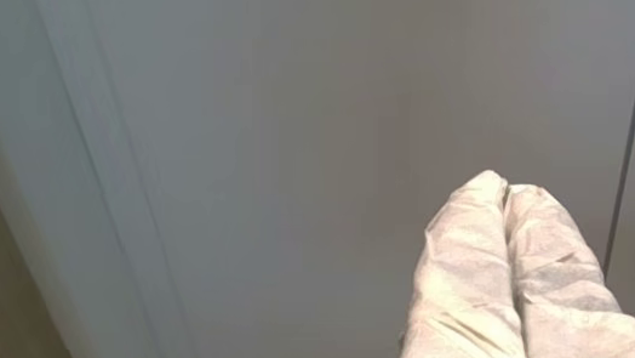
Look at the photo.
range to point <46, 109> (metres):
0.74
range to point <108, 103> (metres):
0.75
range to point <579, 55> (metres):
0.56
